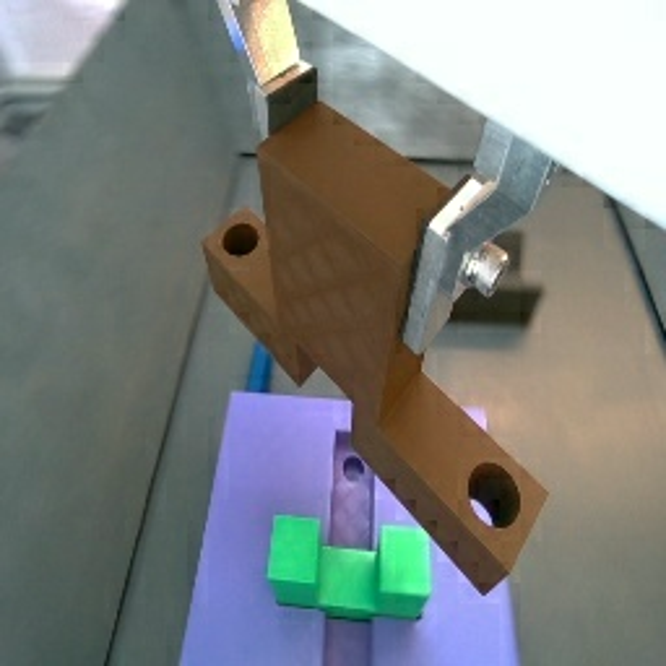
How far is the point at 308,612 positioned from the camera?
0.289 metres

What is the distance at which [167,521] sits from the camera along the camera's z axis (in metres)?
0.376

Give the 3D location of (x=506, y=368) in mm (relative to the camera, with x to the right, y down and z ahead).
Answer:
(196, 26, 440)

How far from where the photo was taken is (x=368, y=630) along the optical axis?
0.989 ft

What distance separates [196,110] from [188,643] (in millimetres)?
510

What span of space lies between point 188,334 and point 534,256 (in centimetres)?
43.4

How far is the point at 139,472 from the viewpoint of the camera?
1.249 ft

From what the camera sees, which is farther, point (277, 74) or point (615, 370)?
point (615, 370)

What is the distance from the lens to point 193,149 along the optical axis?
55.4cm

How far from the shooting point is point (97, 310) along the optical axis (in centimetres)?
39.1

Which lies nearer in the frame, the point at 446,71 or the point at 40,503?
the point at 446,71

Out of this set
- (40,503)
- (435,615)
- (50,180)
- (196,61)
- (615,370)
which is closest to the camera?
(435,615)

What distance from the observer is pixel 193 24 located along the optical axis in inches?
24.07

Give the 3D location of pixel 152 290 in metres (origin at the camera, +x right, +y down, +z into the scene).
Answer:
(-0.190, -0.038, 0.446)

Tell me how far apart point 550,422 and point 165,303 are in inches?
16.49

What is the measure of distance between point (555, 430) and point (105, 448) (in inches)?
16.87

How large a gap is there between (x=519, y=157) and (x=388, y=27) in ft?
0.118

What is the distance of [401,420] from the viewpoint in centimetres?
17.8

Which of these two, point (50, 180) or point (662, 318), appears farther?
point (662, 318)

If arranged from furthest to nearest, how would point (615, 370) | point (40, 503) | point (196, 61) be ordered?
1. point (196, 61)
2. point (615, 370)
3. point (40, 503)

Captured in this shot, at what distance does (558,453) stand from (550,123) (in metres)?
0.394

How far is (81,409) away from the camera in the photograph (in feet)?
1.166

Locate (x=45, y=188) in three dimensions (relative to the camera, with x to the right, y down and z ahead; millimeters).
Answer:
(-267, -106, 385)
